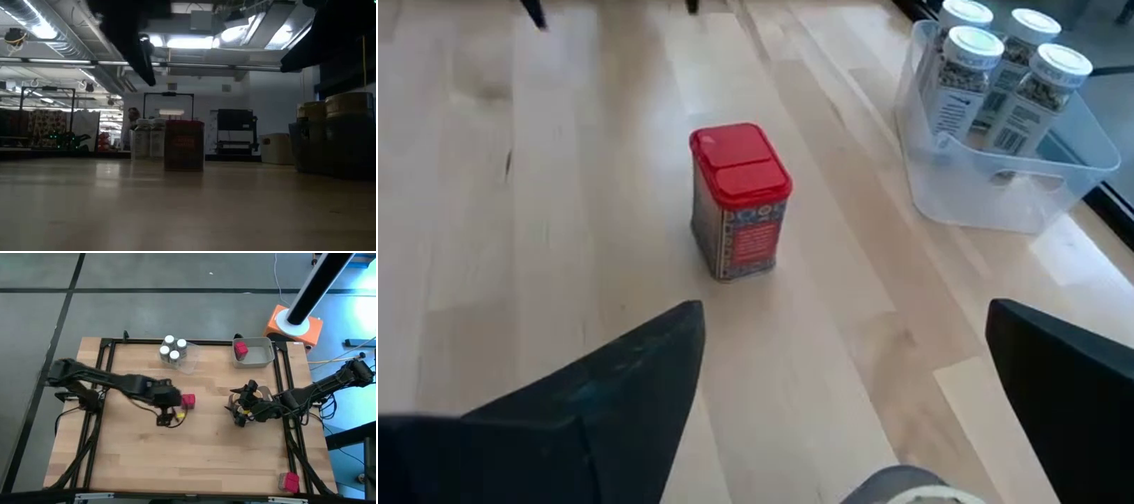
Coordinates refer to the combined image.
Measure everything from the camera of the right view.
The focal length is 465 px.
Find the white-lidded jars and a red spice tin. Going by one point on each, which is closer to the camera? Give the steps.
White-lidded jars: pixel (994, 64), depth ≈ 35.9 cm
Red spice tin: pixel (738, 202), depth ≈ 25.7 cm
Comparison: 25.7 < 35.9
Closer to the camera: red spice tin
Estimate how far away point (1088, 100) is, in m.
2.39
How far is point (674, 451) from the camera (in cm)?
9.0
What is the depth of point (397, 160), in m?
0.33
